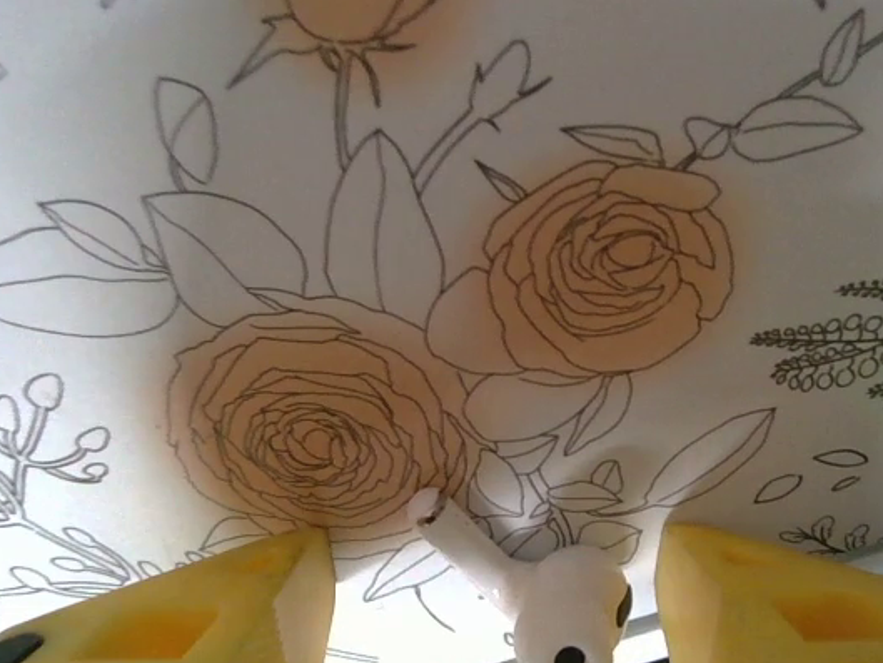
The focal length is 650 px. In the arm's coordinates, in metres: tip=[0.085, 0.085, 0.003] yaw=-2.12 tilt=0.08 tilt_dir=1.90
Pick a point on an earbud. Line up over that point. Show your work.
Earbud: pixel (566, 600)
Going straight down, the gripper lands at: (495, 555)
Offset right in the picture ~ 0.010 m
Offset up in the picture ~ 0.004 m
Picture right, in the arm's axes = (cos(yaw), sin(yaw)) = (cos(-2.12), sin(-2.12)) = (-0.522, -0.853)
Picture up, in the arm's axes = (-sin(yaw), cos(yaw)) = (0.853, -0.522)
Move = offset right * picture right + offset up * picture up = 0.010 * (-0.522, -0.853) + 0.004 * (0.853, -0.522) = (-0.002, -0.011) m
Goal = tip + move = (0.085, 0.085) + (-0.002, -0.011) = (0.083, 0.074) m
Distance to move = sqrt((-0.002)**2 + (-0.011)**2) = 0.011 m
Lined up to begin with (within 0.02 m)? 0.011 < 0.02, so yes
